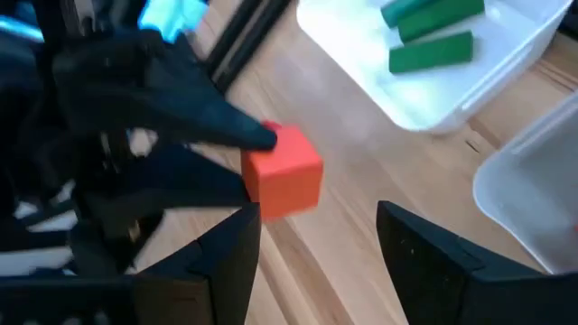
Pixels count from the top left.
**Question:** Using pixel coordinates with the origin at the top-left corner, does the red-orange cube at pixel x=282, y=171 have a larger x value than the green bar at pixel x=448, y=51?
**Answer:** No.

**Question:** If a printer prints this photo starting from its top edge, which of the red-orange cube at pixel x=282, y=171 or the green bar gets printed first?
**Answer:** The green bar.

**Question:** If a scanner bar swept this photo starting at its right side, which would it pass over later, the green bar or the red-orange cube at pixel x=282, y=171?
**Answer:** The red-orange cube.

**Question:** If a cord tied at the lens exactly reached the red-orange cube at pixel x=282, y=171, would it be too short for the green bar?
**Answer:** Yes.

